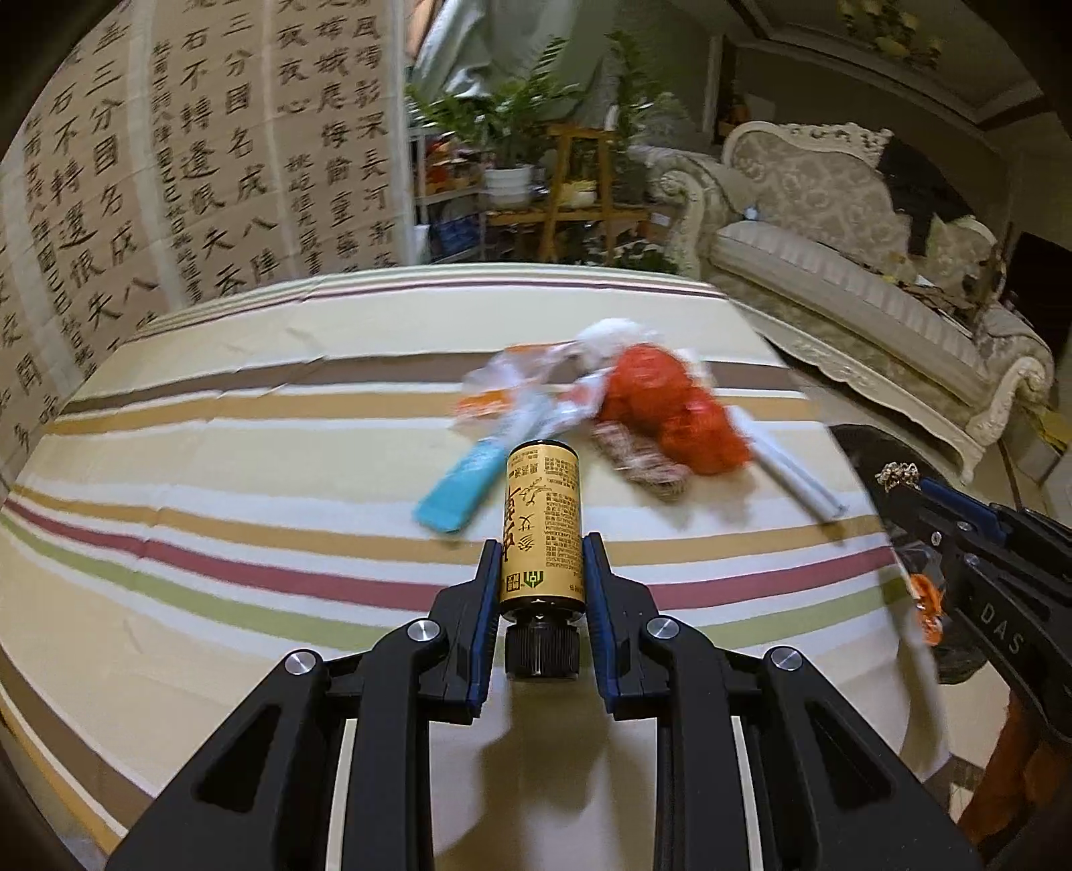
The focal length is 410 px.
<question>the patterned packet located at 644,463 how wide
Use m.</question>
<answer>0.021 m</answer>
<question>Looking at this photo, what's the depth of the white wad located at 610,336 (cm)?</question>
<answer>22.4 cm</answer>
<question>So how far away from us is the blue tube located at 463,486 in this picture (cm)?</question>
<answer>17.6 cm</answer>
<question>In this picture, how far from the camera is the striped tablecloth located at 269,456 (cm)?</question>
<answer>19.1 cm</answer>
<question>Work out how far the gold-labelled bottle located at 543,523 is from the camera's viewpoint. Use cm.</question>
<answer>11.1 cm</answer>
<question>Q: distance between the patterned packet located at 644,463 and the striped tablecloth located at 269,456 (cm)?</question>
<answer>19.7 cm</answer>
